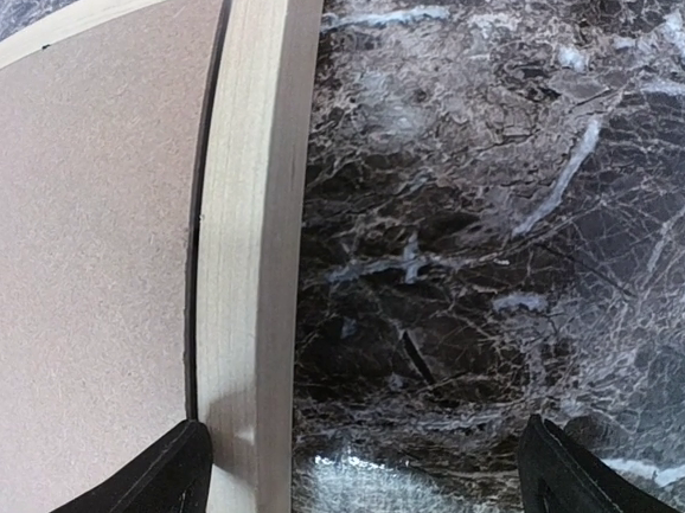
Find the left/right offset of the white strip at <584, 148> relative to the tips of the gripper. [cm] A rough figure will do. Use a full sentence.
The side-to-side move that centers the gripper on the white strip at <584, 148> is 6cm to the right.
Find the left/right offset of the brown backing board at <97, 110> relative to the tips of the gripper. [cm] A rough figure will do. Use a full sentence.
The side-to-side move that centers the gripper on the brown backing board at <97, 110> is 9cm to the left.
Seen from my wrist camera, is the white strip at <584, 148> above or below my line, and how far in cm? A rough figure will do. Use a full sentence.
Measured in the wrist cam image, the white strip at <584, 148>'s vertical distance from the end effector's aim line is 7cm up.
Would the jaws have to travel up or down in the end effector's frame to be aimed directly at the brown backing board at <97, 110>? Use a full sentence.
To aim directly at the brown backing board at <97, 110>, the end effector must shift, in its own frame, up.
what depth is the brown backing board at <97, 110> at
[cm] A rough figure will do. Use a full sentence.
Judging by eye, the brown backing board at <97, 110> is 11cm from the camera.
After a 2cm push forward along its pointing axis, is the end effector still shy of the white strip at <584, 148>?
yes
